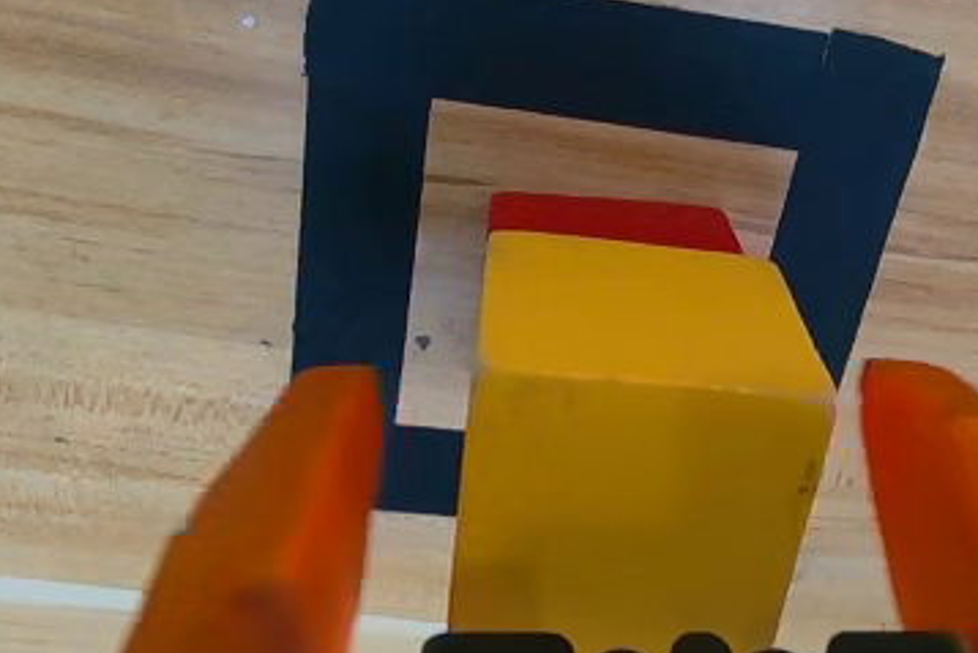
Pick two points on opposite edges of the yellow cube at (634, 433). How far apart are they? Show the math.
Actual size ≈ 3.8 cm
Opposite edges: (469, 414), (827, 457)
Size in the image = sqrt((827 - 469)^2 + (457 - 414)^2) = 361 px
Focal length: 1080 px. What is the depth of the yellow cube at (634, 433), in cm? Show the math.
Distance from the camera = focal length * actual size / size in the image = 1080 * 3.8 / 361 = 11.4 cm
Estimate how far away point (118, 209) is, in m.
0.181
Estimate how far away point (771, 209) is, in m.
0.186
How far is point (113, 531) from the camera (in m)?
0.209
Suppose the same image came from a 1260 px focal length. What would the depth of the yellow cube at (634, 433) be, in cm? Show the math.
Distance from the camera = focal length * actual size / size in the image = 1260 * 3.8 / 361 = 13.3 cm
